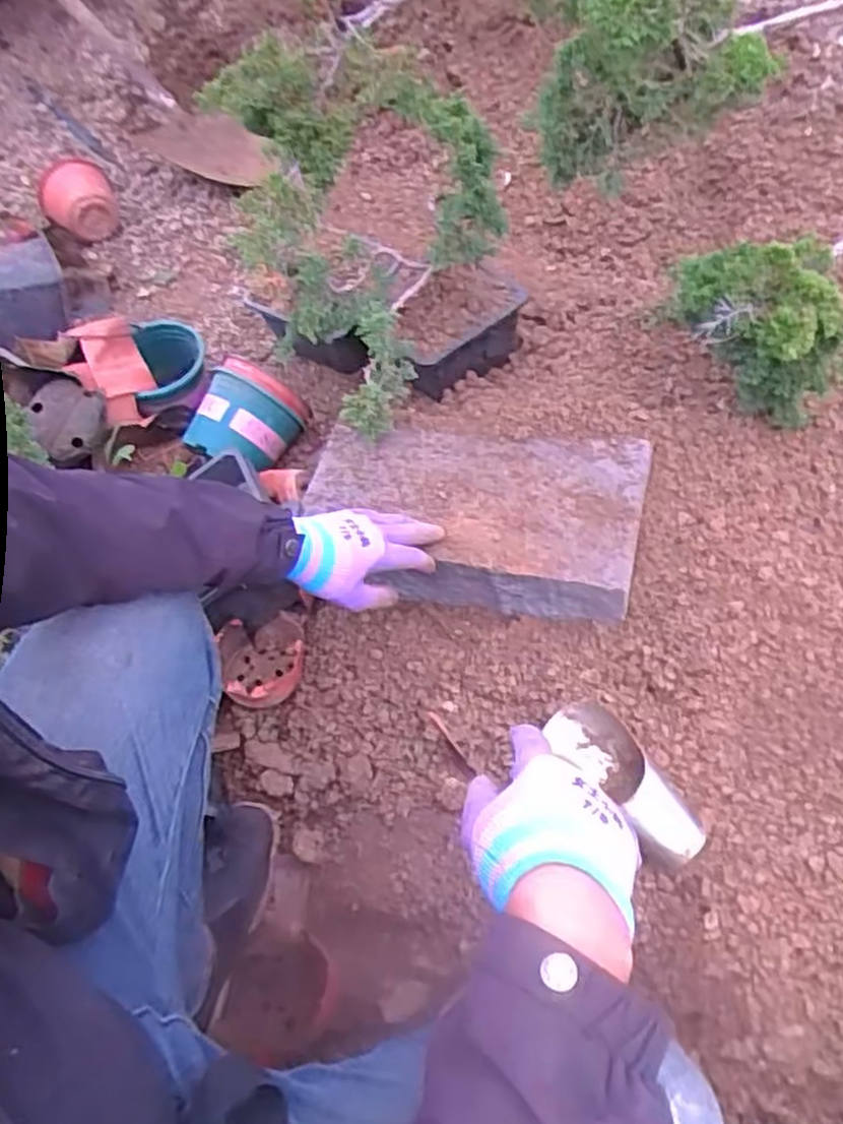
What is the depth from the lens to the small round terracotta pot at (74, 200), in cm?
137.7
